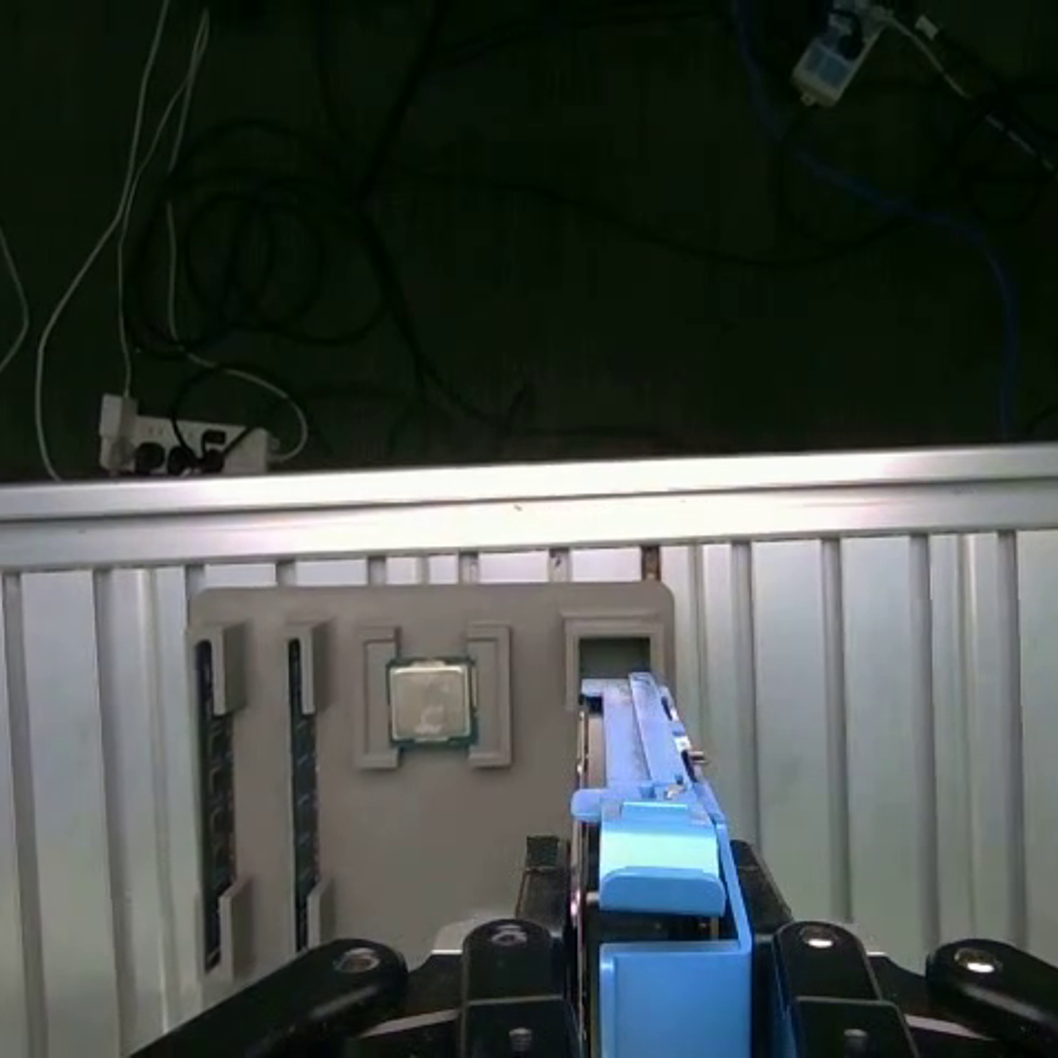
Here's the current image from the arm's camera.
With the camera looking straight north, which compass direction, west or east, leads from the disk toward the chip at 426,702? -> west
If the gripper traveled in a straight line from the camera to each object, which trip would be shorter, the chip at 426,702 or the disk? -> the disk
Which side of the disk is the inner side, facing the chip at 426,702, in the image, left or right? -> left
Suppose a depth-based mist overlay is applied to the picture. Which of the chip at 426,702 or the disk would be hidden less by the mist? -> the disk
